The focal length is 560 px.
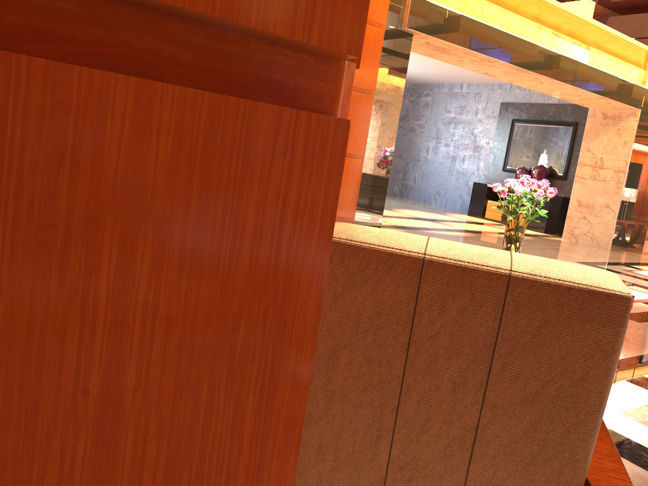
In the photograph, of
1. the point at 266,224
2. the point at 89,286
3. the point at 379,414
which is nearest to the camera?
the point at 89,286

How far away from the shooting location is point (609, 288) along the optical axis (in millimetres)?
911

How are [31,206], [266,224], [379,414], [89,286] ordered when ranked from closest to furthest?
[31,206], [89,286], [266,224], [379,414]

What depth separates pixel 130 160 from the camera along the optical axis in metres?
0.36

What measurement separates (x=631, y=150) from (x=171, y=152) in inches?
473

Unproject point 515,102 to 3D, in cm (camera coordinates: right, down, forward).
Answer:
(481, -296, 1410)

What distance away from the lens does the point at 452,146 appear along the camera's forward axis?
51.6 feet

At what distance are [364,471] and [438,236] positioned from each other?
26.4ft

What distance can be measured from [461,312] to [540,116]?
45.1 feet

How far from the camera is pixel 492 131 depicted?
577 inches

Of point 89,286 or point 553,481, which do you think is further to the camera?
point 553,481

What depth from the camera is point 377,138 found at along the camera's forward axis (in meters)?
7.18

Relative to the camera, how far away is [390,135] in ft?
23.9

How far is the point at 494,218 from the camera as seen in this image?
1349 cm

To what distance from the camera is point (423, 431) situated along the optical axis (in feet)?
3.42

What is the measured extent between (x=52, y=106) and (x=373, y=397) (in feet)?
2.83

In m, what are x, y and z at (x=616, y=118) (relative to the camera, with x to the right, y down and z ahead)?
(5.73, -2.01, 10.97)

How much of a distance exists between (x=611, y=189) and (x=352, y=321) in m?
11.4

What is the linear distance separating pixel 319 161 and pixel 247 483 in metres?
0.28

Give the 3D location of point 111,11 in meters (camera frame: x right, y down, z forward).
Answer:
(-0.14, -0.14, 0.36)

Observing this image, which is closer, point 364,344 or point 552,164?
point 364,344

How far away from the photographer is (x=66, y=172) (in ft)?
1.13
